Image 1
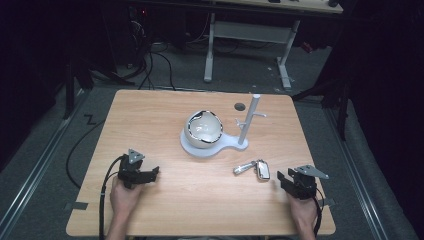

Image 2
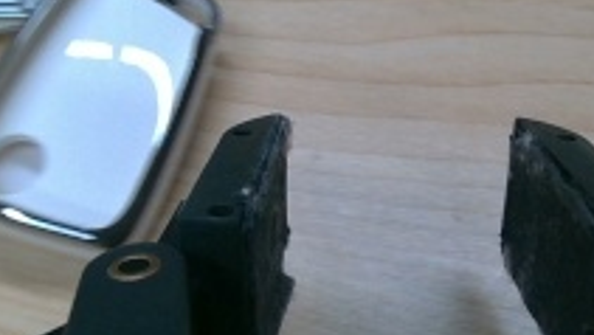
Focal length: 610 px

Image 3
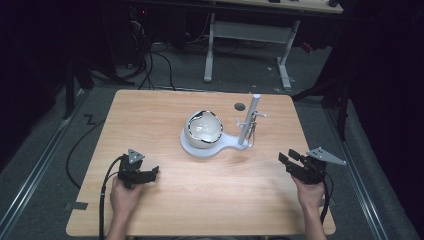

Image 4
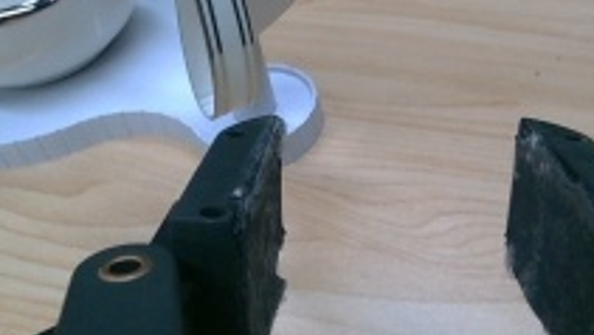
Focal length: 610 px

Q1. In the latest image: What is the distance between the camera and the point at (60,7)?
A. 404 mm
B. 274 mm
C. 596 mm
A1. B

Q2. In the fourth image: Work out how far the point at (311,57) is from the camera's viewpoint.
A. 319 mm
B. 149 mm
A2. A

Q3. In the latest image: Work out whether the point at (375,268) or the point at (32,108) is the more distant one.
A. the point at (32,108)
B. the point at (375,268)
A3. A

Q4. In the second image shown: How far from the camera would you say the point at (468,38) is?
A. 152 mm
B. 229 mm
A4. A

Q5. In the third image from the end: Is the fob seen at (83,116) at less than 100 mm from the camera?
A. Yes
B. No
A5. B

